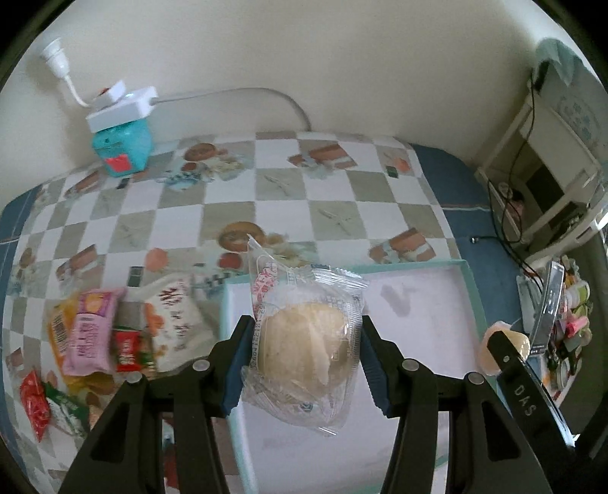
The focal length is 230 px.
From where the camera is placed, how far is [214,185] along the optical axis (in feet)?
0.934

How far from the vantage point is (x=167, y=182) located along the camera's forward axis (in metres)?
0.279

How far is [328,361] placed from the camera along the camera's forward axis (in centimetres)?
9.6

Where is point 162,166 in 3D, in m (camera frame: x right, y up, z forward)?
(-0.216, 0.146, 0.292)

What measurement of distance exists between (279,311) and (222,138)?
33.5 centimetres

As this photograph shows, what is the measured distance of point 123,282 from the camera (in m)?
0.211

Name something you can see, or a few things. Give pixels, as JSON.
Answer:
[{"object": "clear-wrapped pale bun", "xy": [308, 350]}, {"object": "white power strip", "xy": [123, 113]}]

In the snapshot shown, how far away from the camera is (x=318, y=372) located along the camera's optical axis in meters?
0.094

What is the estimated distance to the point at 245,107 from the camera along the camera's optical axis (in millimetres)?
301

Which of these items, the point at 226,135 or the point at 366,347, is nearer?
the point at 366,347

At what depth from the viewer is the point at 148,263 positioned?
0.739 ft

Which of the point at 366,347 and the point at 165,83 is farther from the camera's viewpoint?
the point at 165,83

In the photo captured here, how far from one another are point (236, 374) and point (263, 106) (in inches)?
14.54

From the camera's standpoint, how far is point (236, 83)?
0.849 ft

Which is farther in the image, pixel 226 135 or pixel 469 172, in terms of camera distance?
pixel 469 172

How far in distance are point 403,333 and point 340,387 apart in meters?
0.165

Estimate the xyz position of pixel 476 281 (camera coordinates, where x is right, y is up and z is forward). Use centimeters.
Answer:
(26.1, -3.0, 28.0)

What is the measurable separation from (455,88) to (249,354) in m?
0.517
